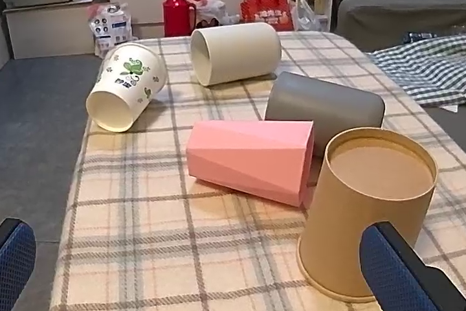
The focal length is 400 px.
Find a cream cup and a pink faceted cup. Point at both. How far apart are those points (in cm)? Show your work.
Cream cup: at (235, 53), depth ≈ 47.3 cm
Pink faceted cup: at (250, 161), depth ≈ 29.9 cm
Gap across the image ≈ 10.7 cm
Depth gap = 47.3 - 29.9 = 17.4 cm
Distance = √(gap across the image² + depth gap²) = √(10.7² + 17.4²) = 20.4 cm
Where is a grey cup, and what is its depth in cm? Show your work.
Position in the image: (325, 108)
Edge pixels: (314, 155), (332, 82)
Apparent size = √((332 - 314)² + (155 - 82)²) = 75 px
Physical size ≈ 6.8 cm
Depth = focal length · physical size / apparent size = 400 · 6.8 / 75 = 36.3 cm
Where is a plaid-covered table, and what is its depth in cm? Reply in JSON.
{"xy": [199, 289], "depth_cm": 24.7}
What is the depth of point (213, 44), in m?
0.46
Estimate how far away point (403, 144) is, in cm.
24.2
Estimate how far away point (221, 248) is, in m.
0.28
